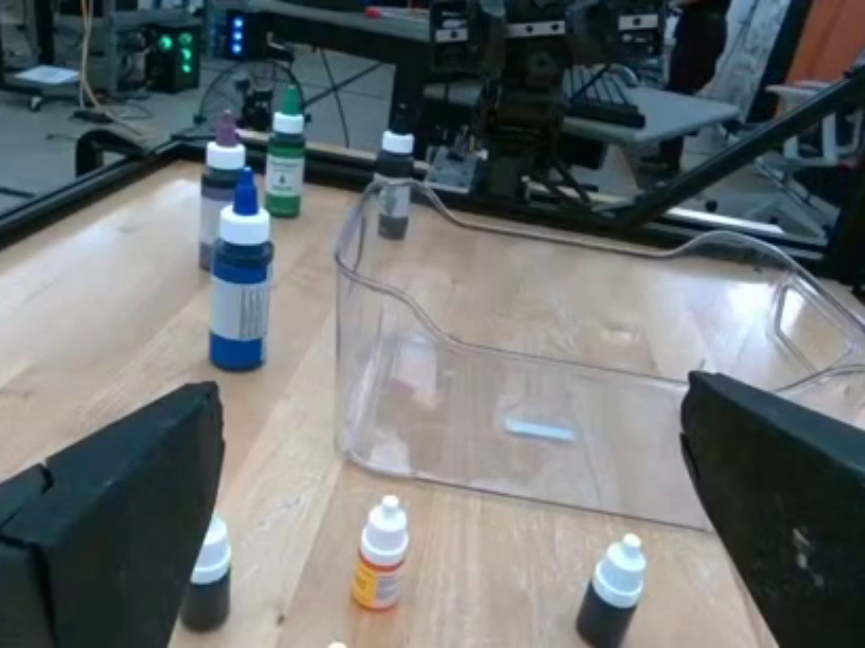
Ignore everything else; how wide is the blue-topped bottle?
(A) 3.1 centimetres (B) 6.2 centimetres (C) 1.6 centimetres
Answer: (A)
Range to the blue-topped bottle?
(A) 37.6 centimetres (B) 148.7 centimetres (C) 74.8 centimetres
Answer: (A)
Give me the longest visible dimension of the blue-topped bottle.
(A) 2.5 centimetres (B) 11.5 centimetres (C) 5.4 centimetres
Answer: (B)
